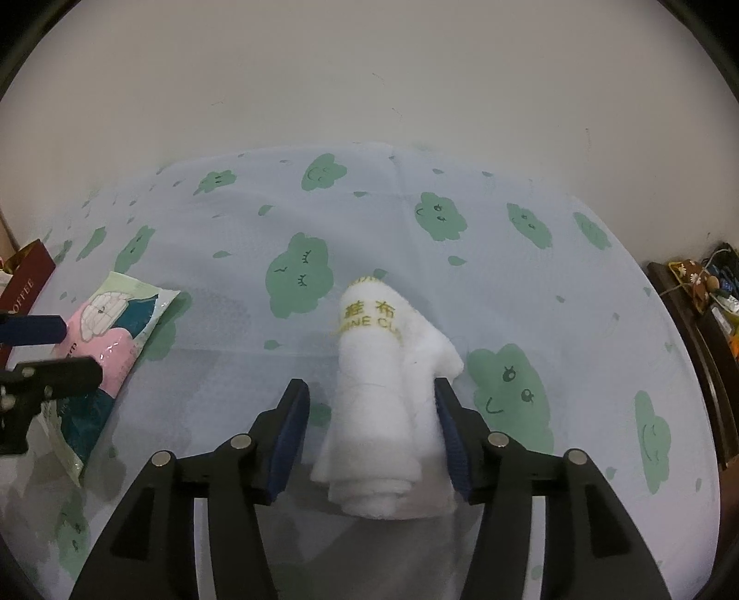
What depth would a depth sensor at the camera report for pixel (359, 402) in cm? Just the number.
8.1
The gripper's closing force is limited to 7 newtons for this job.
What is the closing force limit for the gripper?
The closing force limit is 7 newtons.
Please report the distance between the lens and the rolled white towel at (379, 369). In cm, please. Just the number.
8.8
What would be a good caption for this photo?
A robot gripper reaches around an item on a covered table.
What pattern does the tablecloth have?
Green blobs with smiling faces
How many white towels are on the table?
Just one
